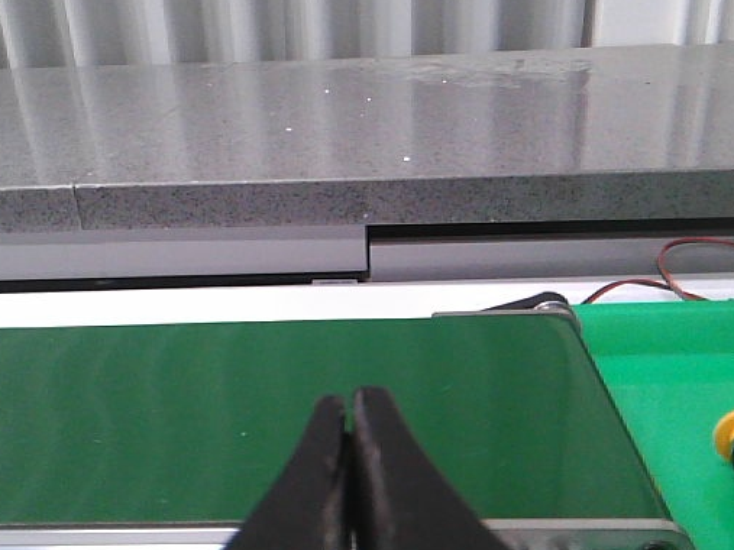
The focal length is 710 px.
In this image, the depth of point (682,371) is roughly 421 mm.
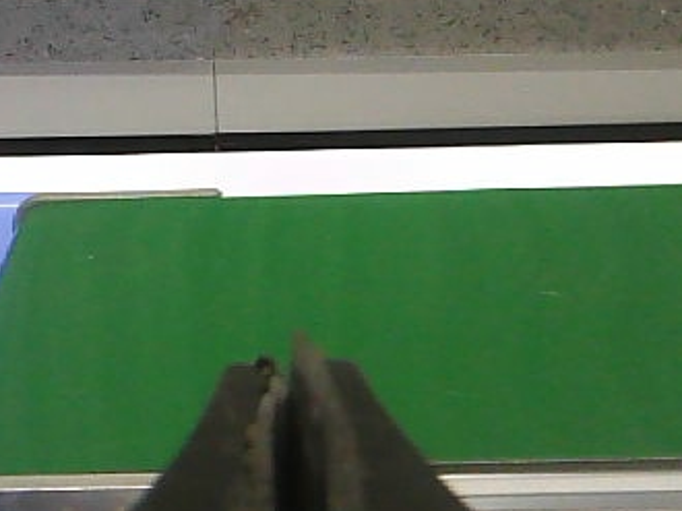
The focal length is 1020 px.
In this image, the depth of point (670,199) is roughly 392 mm.
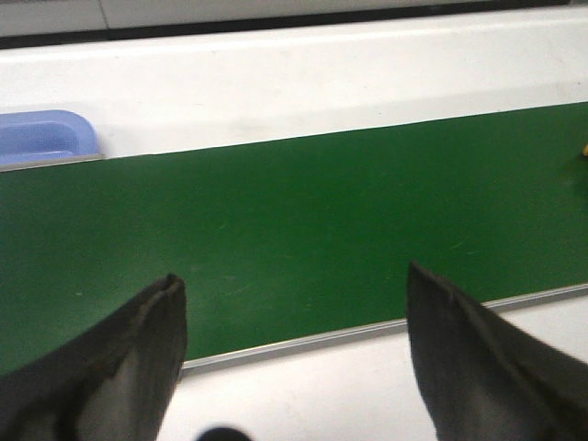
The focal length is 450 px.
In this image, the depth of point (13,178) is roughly 311 mm.
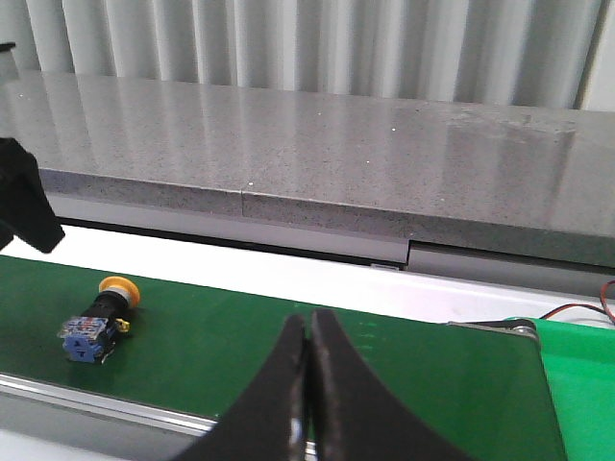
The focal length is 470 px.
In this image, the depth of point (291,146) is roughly 735 mm.
